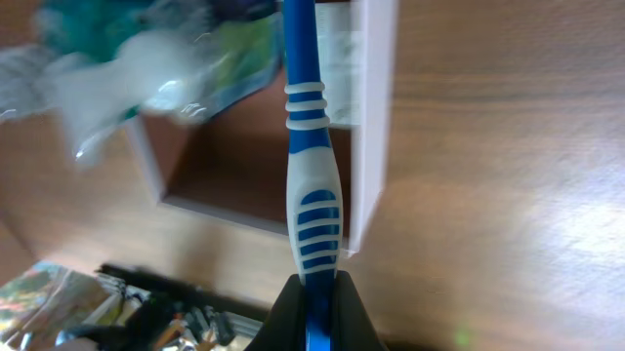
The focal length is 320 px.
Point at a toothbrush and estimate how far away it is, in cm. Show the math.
Pixel: (313, 183)
Edges: (288, 175), (338, 174)
Size in the image = √((338 − 288)² + (175 − 174)²) = 50 px
Physical size ≈ 1.2 cm
Depth = focal length × physical size ÷ size in the image = 320 × 1.2 ÷ 50 = 7.7 cm
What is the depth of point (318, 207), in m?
0.077
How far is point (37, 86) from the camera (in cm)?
15.6
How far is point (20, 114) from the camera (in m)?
0.158
